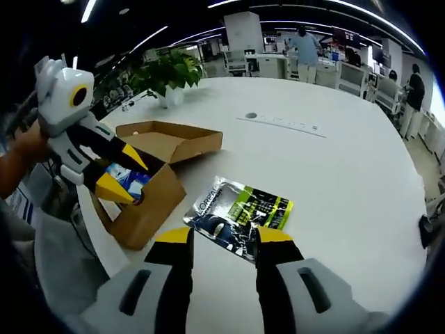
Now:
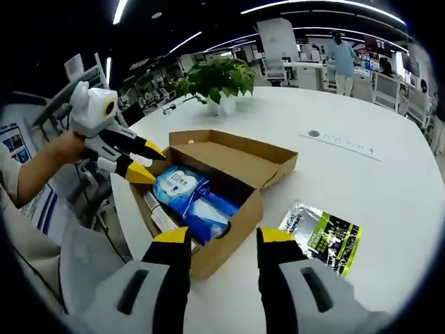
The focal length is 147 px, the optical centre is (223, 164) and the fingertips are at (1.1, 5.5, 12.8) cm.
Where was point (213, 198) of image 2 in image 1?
[145, 178]
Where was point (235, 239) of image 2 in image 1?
[158, 209]
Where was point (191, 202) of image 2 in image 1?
[127, 183]
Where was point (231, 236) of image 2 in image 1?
[150, 206]
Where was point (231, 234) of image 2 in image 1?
[149, 204]
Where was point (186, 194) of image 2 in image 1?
[126, 177]
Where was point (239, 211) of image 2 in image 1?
[150, 182]
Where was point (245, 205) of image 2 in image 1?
[155, 178]
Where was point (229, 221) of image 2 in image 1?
[142, 191]
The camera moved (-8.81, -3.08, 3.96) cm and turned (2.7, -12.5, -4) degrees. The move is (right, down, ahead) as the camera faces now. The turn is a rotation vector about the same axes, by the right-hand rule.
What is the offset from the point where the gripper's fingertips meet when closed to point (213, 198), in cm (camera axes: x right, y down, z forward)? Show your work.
Match in image 1: (145, 178)
Lens distortion: too large to triangulate
Depth ≈ 26.9 cm
Right of the camera ≈ -1.8 cm
Down from the camera ≈ 6.4 cm
Offset = (right, down, depth) − fingertips = (-1.8, 6.4, 26.9) − (1.1, 5.5, 12.8) = (-2.9, 0.9, 14.1) cm
Between the fingers? no
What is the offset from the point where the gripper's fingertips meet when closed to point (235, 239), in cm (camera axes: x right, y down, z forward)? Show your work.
Match in image 1: (158, 209)
Lens distortion: too large to triangulate
Depth ≈ 20.0 cm
Right of the camera ≈ 1.8 cm
Down from the camera ≈ 11.3 cm
Offset = (right, down, depth) − fingertips = (1.8, 11.3, 20.0) − (1.1, 5.5, 12.8) = (0.7, 5.8, 7.2) cm
Between the fingers? no
